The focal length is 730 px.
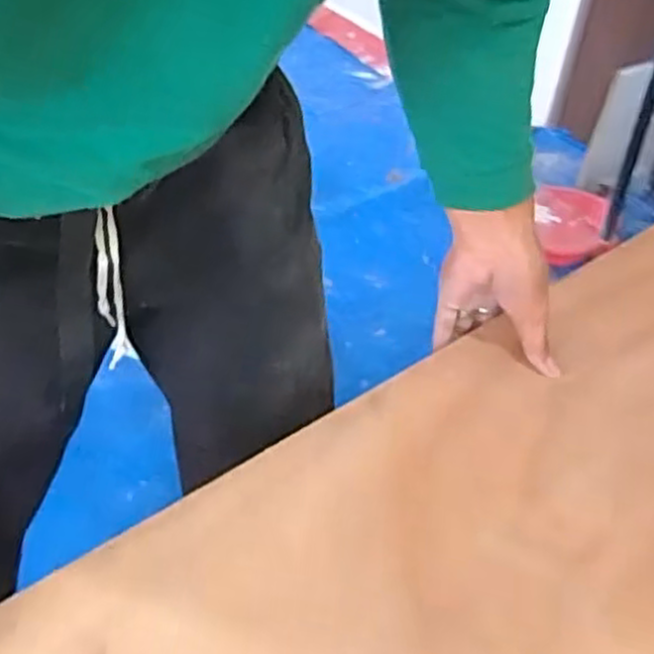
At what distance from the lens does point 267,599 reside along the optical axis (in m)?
0.534

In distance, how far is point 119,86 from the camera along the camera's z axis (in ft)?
0.997

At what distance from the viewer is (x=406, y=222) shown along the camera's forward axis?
174.8 cm

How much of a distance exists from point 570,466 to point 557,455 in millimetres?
12

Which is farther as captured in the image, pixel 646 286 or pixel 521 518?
pixel 646 286

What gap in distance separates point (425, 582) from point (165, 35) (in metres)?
0.409

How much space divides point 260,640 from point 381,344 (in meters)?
1.117

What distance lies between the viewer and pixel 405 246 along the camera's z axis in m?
1.719

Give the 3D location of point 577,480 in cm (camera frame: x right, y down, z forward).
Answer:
(18.8, 10.8, 59.4)

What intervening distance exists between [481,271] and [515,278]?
28 mm

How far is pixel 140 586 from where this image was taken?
0.531 meters

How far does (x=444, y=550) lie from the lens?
0.556 meters

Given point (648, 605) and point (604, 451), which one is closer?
point (648, 605)

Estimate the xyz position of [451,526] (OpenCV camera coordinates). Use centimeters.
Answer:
(8.8, 13.5, 56.8)

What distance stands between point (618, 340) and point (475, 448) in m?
0.206

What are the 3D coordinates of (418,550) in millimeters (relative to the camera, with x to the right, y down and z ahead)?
(63, 148, 556)

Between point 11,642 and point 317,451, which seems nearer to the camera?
point 11,642

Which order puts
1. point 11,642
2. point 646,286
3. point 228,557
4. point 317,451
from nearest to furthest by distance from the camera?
point 11,642, point 228,557, point 317,451, point 646,286

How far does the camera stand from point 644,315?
0.742 m

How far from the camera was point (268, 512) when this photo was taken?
574 mm

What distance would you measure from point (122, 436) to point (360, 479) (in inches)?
31.35

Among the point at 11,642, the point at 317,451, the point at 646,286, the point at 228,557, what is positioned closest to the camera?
the point at 11,642

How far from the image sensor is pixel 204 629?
0.520m
